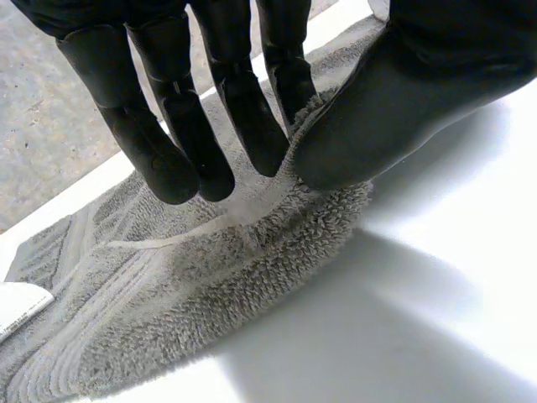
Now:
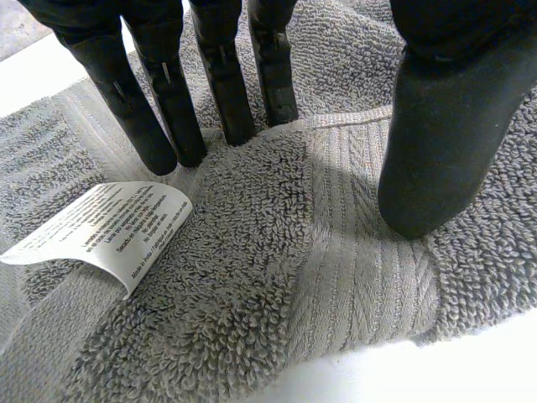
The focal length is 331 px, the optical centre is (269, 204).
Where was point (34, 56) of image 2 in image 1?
[96, 175]
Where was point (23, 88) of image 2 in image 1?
[80, 201]
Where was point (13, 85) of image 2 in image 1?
[77, 198]
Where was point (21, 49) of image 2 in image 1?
[92, 170]
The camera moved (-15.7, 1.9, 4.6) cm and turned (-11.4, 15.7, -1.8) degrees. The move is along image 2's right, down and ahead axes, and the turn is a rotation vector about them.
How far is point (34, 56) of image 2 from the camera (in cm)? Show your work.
In image 1: (96, 175)
Lens distortion: small
Without the rotation = (96, 175) rotated by (11.4, -15.7, 1.8) degrees = (-53, 83)
Shift in x = -53 − 34 = -87 px
Pixels from centre = -53 − 269 = -322 px
Depth = (focal length × move right − pixels from centre × move ahead) / shift = (331 × (-15.7) − (-322) × 4.6) / (-87) = (-5196.7 − (-1481.2)) / (-87) = -3715.5 / (-87) = 42.7 cm
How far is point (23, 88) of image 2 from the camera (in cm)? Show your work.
In image 1: (80, 201)
Lens distortion: small
Without the rotation = (80, 201) rotated by (11.4, -15.7, 1.8) degrees = (-74, 115)
Shift in x = -74 − 23 = -97 px
Pixels from centre = -74 − 269 = -343 px
Depth = (focal length × move right − pixels from centre × move ahead) / shift = (331 × (-15.7) − (-343) × 4.6) / (-97) = (-5196.7 − (-1577.8)) / (-97) = -3618.9 / (-97) = 37.3 cm
